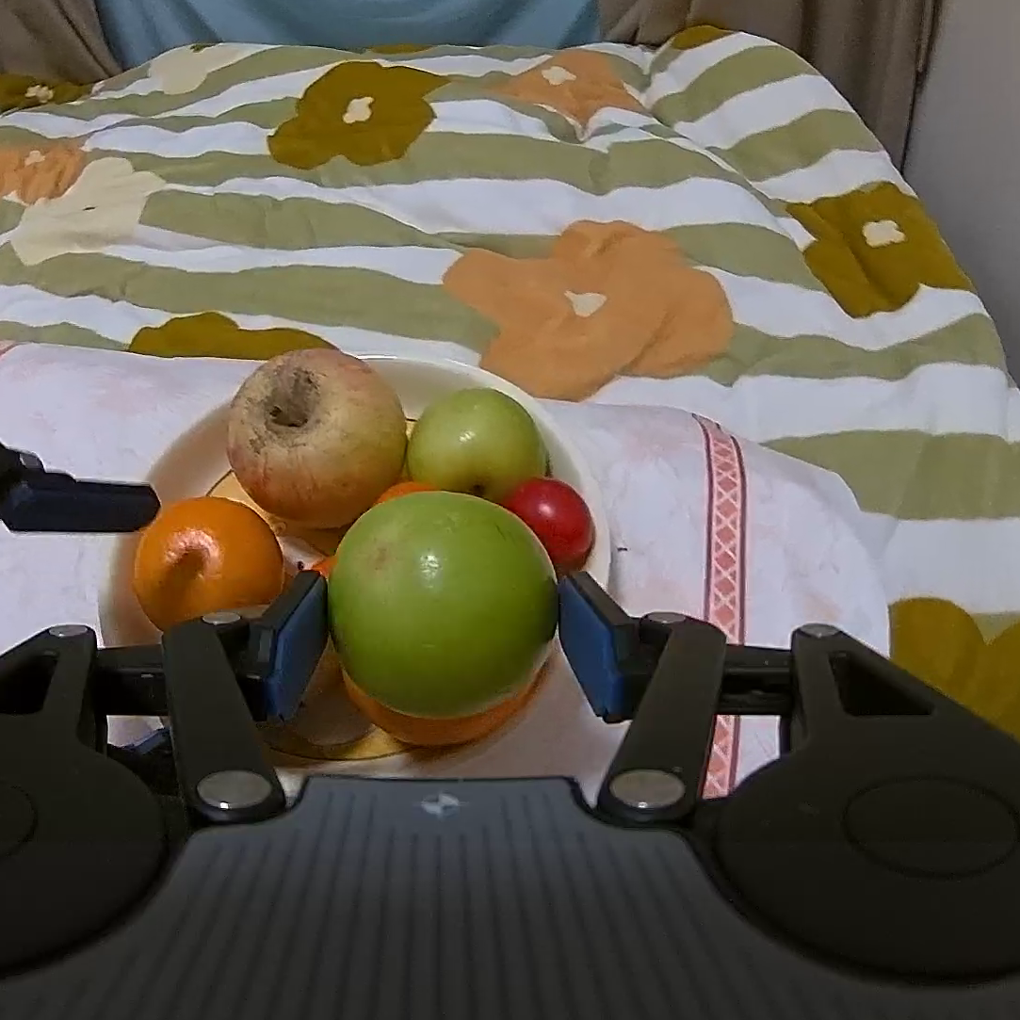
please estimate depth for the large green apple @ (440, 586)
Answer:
0.126 meters
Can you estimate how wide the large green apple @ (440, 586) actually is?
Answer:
0.044 meters
